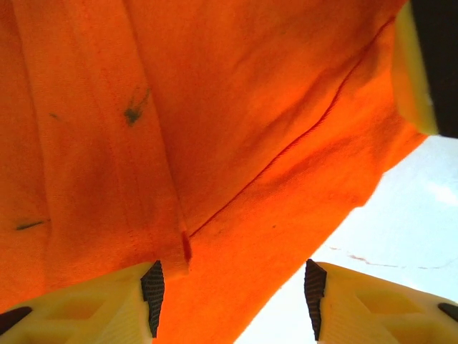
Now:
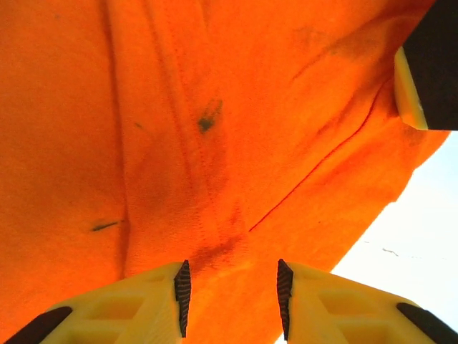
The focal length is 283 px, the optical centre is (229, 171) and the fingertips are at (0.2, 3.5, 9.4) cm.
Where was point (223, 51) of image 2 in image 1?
[153, 29]
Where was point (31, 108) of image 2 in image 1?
out of view
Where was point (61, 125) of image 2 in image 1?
out of view
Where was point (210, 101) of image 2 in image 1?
[135, 89]
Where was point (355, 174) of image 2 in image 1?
[315, 174]
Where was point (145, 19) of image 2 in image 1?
out of view
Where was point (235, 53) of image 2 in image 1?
[169, 32]
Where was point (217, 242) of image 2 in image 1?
[149, 248]
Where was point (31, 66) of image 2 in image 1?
out of view
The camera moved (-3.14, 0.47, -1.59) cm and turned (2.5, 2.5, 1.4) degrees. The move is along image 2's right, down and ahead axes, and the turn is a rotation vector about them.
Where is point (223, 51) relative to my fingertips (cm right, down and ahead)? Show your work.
Same point in image 1: (153, 29)
Lens distortion: small
Corrected for the turn = (153, 29) rotated by (-2.5, -2.5, -1.4) degrees = (138, 44)
Disparity in x = 138 - 223 = -85 px
Pixels from centre = 138 - 229 = -91 px
Depth = (focal length · move right - pixels from centre · move ahead) / disparity = (283 · (-3.14) - (-91) · (-1.59)) / (-85) = (-888.62 - 144.69) / (-85) = -1033.31 / (-85) = 12.2 cm
Right of the camera = (x - centre x) · depth / focal length = (223 - 229) · 12.2 / 283 = -0.3 cm
Down from the camera = (y - centre y) · depth / focal length = (51 - 171) · 12.2 / 283 = -5.2 cm
From the fingertips = (right, down, depth) - fingertips = (-0.3, -5.2, 12.2) - (0.2, 3.5, 9.4) = (-0.5, -8.7, 2.8) cm
Is that point where the fingertips would close? no
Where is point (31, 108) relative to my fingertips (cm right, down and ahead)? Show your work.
Same point in image 1: out of view, so can't triangulate
Depth ≈ 10.8 cm
Right of the camera = (x - centre x) · depth / focal length = (31 - 229) · 10.8 / 283 = -7.6 cm
Down from the camera = (y - centre y) · depth / focal length = (108 - 171) · 10.8 / 283 = -2.4 cm
From the fingertips = (right, down, depth) - fingertips = (-7.6, -2.4, 10.8) - (0.2, 3.5, 9.4) = (-7.8, -5.9, 1.4) cm
Is that point where the fingertips would close? no
